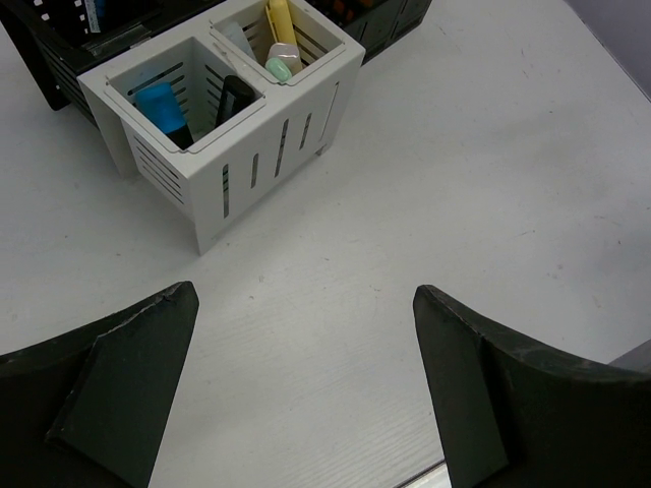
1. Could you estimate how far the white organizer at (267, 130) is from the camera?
Approx. 28.8 centimeters
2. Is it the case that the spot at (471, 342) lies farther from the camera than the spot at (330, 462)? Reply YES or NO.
NO
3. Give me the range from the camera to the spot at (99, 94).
Approx. 25.9 centimeters
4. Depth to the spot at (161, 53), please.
Approx. 28.2 centimeters
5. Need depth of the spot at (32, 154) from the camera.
Approx. 36.8 centimeters
